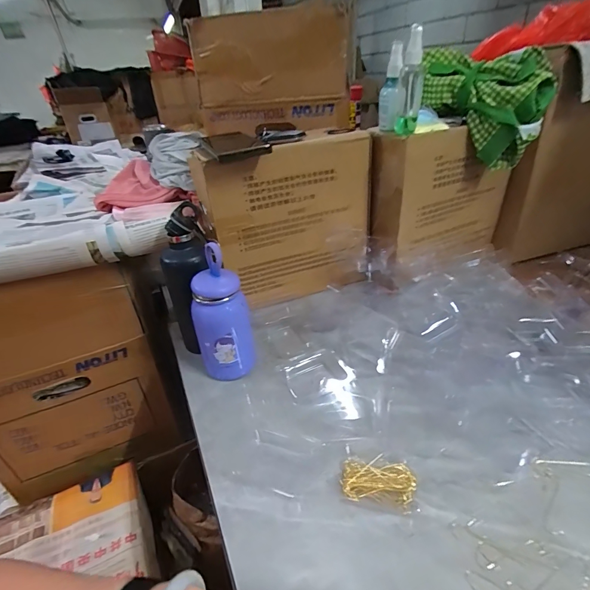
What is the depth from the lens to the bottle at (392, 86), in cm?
55.8
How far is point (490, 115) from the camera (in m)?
0.528
